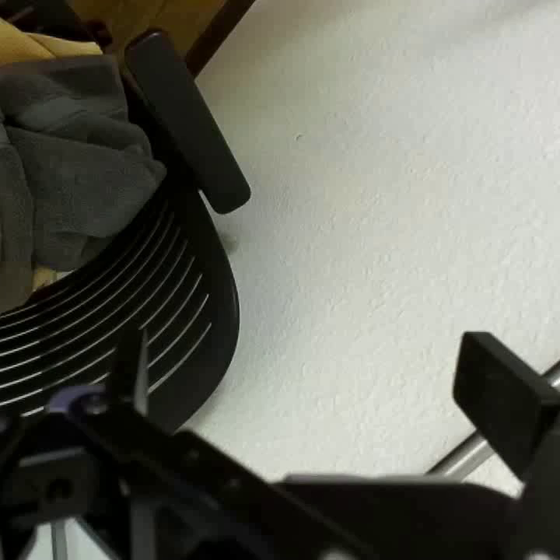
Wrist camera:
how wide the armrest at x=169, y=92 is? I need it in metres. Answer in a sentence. The physical width of the armrest at x=169, y=92 comes out to 0.052 m.
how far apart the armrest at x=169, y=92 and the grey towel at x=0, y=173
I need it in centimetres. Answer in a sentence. Measured in 3D, the distance from the armrest at x=169, y=92 to the grey towel at x=0, y=173 is 22.2 cm.
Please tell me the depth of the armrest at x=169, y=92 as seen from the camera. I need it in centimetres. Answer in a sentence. In this image, the depth of the armrest at x=169, y=92 is roughly 61.3 cm.
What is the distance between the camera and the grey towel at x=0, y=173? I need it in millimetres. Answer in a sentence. The distance from the camera to the grey towel at x=0, y=173 is 668 mm.
